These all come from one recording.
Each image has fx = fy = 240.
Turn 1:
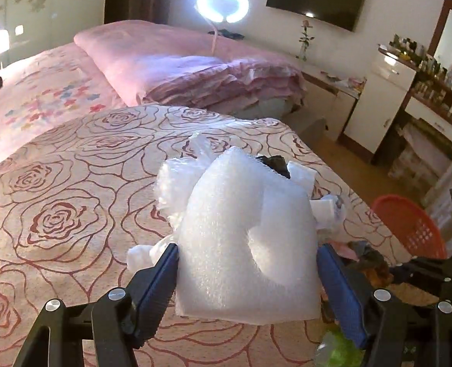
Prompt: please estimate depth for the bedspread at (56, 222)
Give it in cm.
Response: Somewhere near 21.3 cm.

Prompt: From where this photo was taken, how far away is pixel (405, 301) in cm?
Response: It's roughly 19.4 cm from the lens.

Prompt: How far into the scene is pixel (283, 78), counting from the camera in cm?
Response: 95.5 cm from the camera.

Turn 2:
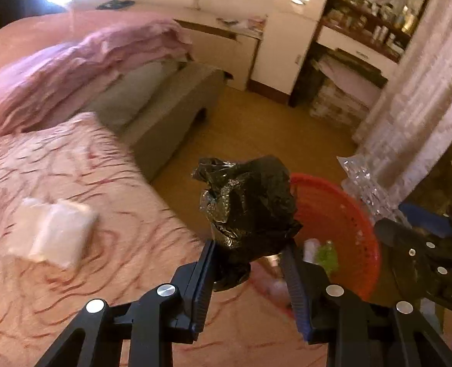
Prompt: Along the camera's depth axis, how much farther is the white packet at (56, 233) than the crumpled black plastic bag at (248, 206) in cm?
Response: 6.1 cm.

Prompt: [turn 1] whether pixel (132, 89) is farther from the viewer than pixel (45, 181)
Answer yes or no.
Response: yes

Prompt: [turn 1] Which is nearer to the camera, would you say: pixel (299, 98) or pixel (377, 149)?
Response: Pixel (299, 98) is in front.

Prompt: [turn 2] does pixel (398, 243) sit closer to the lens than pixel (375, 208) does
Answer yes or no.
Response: yes

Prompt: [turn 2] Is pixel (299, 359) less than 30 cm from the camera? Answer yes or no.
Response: yes

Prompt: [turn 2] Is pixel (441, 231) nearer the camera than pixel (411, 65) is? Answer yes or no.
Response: yes

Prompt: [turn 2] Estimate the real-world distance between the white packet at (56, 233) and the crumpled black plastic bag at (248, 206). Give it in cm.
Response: roughly 17.0 cm

